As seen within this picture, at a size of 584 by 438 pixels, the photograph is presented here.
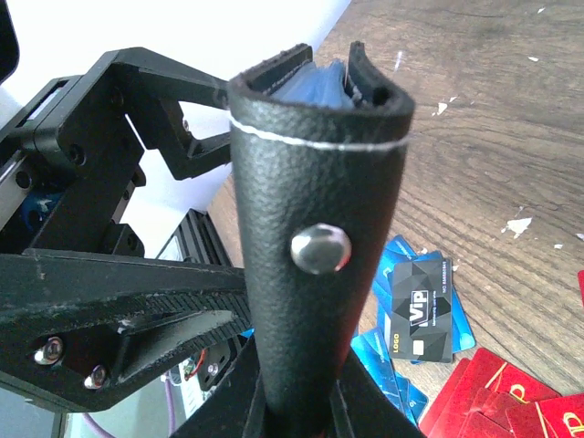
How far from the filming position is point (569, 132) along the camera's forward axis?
0.276 m

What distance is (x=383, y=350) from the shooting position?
31.2 centimetres

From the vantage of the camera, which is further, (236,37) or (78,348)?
(236,37)

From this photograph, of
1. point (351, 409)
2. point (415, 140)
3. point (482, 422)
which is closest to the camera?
point (351, 409)

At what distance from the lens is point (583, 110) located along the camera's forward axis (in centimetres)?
27.6

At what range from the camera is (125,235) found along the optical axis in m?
0.152

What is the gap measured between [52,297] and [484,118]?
369 mm

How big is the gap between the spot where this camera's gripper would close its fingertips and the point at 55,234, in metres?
0.094

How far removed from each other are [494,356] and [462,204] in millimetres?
129

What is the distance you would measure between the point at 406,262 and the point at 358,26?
432 millimetres

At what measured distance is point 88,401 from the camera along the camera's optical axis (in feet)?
0.366

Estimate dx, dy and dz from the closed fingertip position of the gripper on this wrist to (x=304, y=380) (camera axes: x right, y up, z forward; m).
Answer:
(0.001, 0.007, -0.035)

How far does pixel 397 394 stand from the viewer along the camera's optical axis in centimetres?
28.8

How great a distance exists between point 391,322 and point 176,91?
26.0 centimetres

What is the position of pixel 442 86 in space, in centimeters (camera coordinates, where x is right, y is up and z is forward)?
(16.9, 14.7, 39.3)

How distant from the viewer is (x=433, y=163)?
0.357 metres

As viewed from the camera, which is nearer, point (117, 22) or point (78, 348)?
point (78, 348)

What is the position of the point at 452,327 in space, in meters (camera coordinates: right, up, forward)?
(0.127, -0.085, 0.278)

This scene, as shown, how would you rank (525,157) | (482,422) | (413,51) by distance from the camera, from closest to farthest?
1. (482,422)
2. (525,157)
3. (413,51)

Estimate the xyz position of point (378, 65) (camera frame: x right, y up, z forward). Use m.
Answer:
(0.123, 0.215, 0.495)

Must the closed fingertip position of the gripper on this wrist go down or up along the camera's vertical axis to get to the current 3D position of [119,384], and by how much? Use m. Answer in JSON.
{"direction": "down", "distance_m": 0.018}

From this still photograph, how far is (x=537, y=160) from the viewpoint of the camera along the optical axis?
0.285 m

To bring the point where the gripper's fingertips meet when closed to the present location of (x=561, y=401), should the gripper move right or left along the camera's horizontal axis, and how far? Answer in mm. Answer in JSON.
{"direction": "right", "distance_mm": 162}

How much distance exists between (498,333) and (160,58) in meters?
0.277

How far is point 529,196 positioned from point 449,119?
125 millimetres

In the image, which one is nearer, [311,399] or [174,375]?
[311,399]

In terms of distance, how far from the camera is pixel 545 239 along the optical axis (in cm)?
25.8
